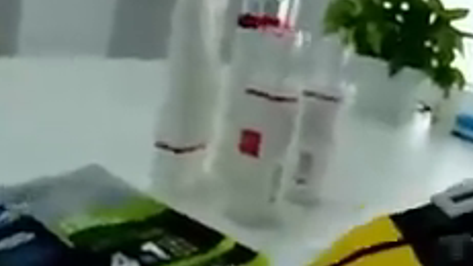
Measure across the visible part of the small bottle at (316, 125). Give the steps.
Actual size ≈ 12.5 cm
Endpoints: (302, 201), (333, 38)
Apparent size = √((333 − 302)² + (201 − 38)²) = 166 px
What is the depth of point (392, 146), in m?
0.63
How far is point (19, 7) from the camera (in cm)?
216.6
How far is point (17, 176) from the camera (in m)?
0.28
